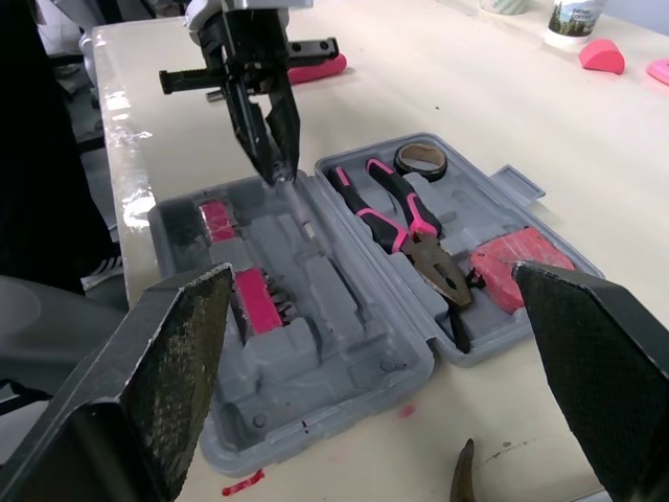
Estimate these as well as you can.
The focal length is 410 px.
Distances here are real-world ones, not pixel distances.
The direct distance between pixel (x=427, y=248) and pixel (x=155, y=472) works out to 0.228 m.
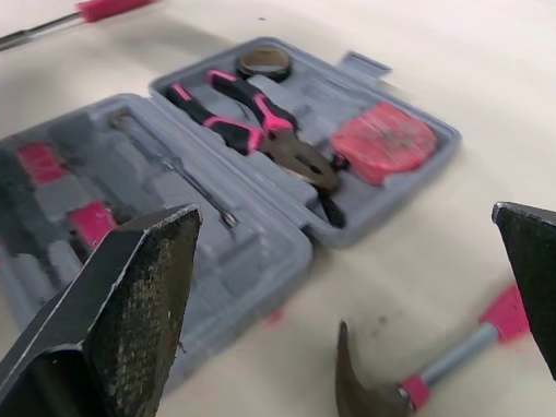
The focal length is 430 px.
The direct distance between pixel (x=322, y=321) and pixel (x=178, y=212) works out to 0.119 m.
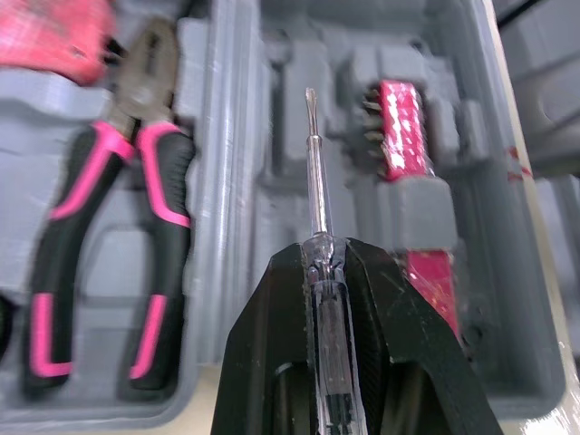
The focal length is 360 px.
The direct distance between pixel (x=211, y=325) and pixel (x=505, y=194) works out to 0.124 m.
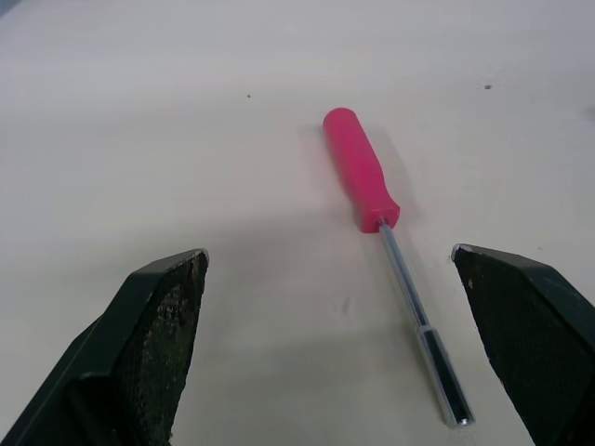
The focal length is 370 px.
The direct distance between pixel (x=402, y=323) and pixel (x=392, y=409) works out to 0.031 m.
